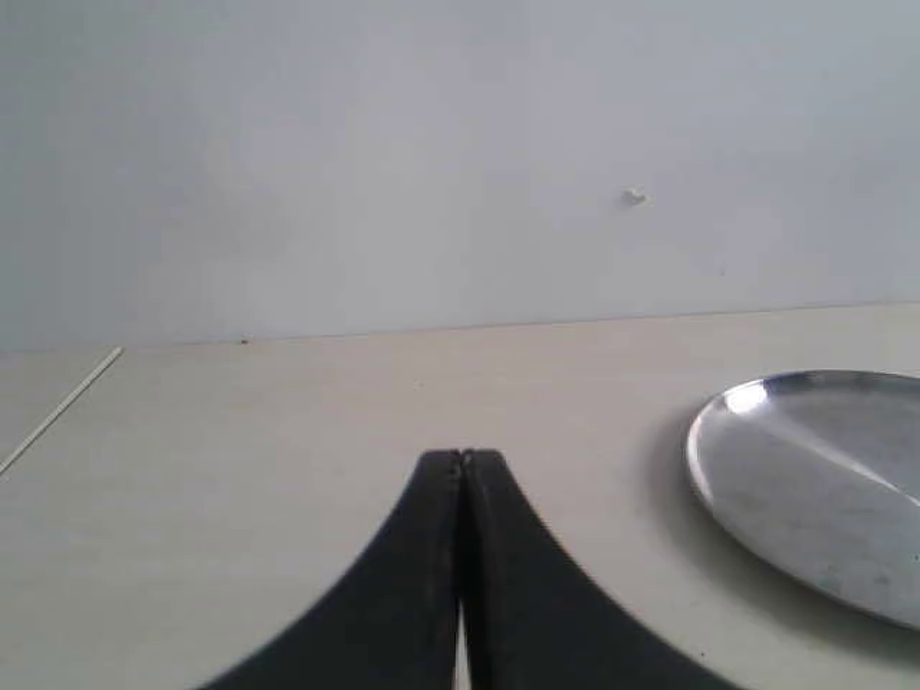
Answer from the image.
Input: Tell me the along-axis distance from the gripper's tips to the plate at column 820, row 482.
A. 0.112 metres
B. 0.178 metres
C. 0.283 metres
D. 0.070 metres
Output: C.
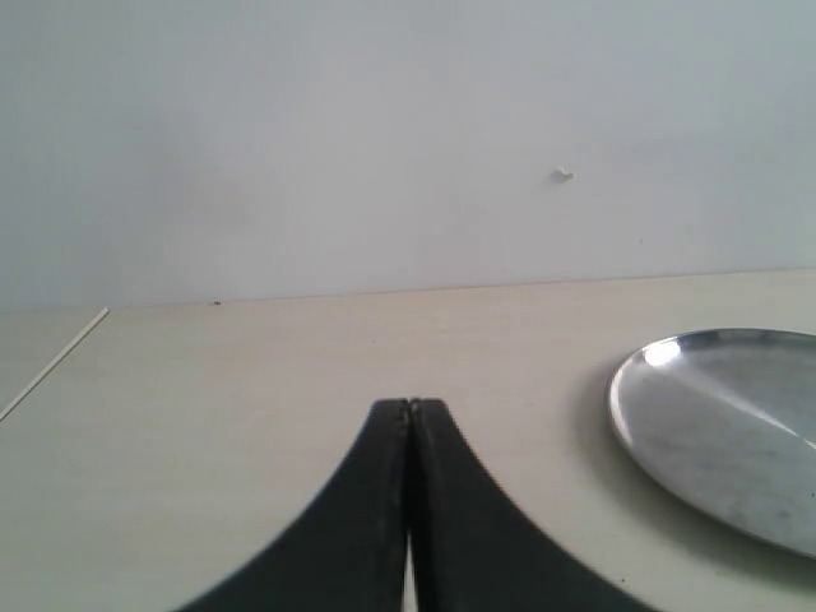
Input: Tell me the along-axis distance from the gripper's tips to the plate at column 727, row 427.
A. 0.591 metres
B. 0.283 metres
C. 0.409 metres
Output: B.
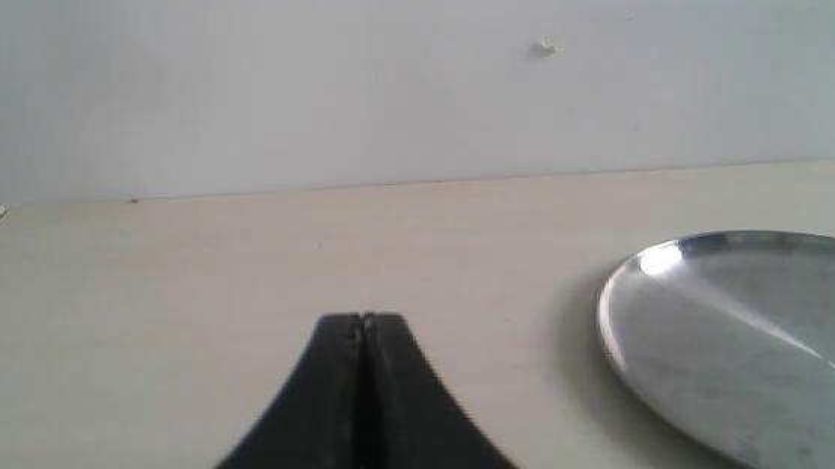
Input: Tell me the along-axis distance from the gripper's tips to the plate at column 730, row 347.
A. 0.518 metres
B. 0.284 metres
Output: B.
